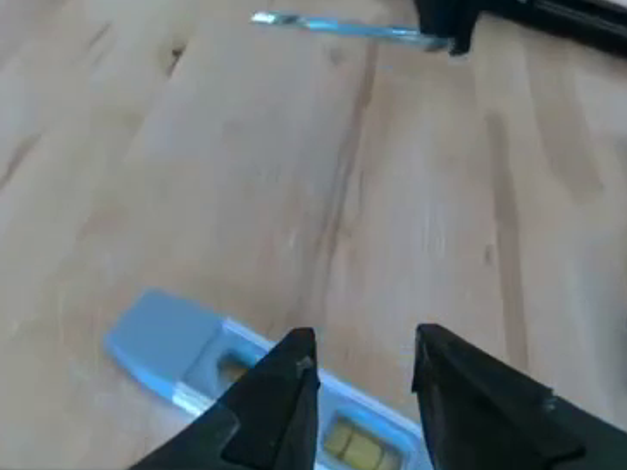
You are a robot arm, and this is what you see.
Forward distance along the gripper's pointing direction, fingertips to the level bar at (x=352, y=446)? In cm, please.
8.8 cm

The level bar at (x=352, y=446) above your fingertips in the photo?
no

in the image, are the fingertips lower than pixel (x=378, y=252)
yes

